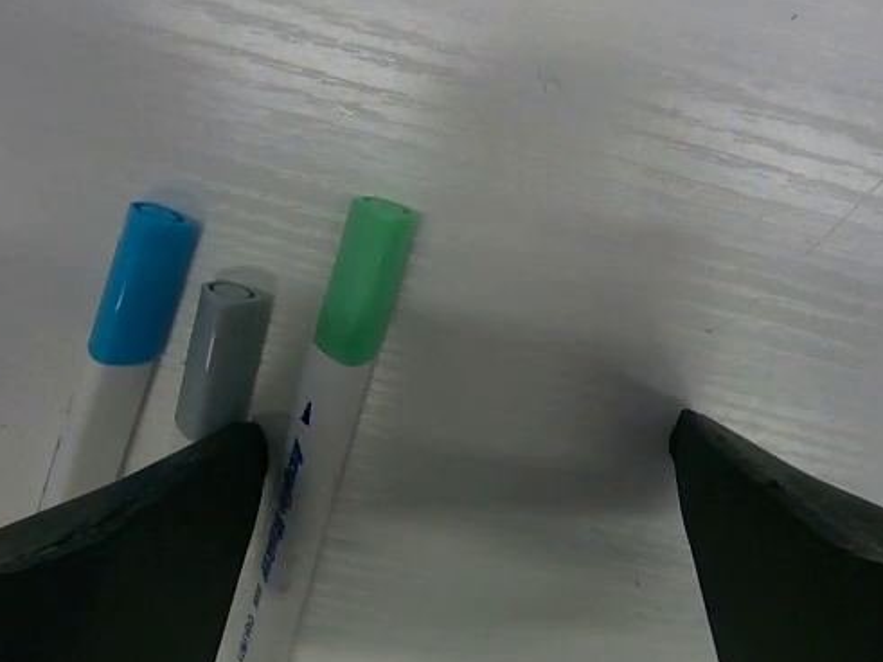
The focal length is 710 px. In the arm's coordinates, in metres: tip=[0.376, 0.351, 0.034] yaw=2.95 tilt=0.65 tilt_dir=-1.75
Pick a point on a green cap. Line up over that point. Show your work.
Green cap: at (378, 225)
Spot straight below the gripper: (467, 433)
Error right in the picture ~ -0.016 m
Error up in the picture ~ 0.044 m
Picture right, in the arm's axes = (cos(yaw), sin(yaw)) = (cos(2.95), sin(2.95)) = (-0.982, 0.190)
Picture up, in the arm's axes = (-sin(yaw), cos(yaw)) = (-0.190, -0.982)
Move = error right * picture right + error up * picture up = -0.016 * (-0.982, 0.190) + 0.044 * (-0.190, -0.982) = (0.007, -0.046) m
New position = tip + move = (0.376, 0.351) + (0.007, -0.046) = (0.383, 0.305) m
Length of the move = sqrt(0.007**2 + (-0.046)**2) = 0.047 m
Already lined up (within 0.02 m)? 0.047 >= 0.02, so no
